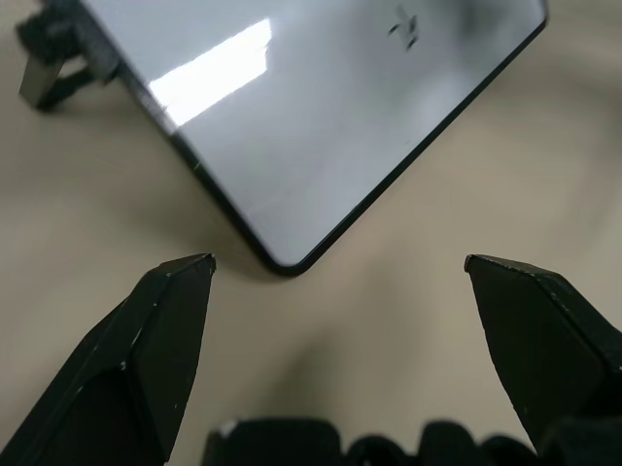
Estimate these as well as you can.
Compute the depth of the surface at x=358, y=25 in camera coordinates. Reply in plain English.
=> The camera sees the surface at x=358, y=25 at a depth of 174 millimetres.
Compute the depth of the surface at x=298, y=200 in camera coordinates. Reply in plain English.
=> The camera sees the surface at x=298, y=200 at a depth of 151 millimetres.
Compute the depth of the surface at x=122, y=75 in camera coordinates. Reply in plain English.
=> The camera sees the surface at x=122, y=75 at a depth of 121 millimetres.
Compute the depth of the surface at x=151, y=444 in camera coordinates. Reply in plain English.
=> The camera sees the surface at x=151, y=444 at a depth of 66 millimetres.
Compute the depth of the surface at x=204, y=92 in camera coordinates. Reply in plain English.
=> The camera sees the surface at x=204, y=92 at a depth of 133 millimetres.
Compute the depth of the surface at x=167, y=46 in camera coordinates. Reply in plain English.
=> The camera sees the surface at x=167, y=46 at a depth of 128 millimetres.
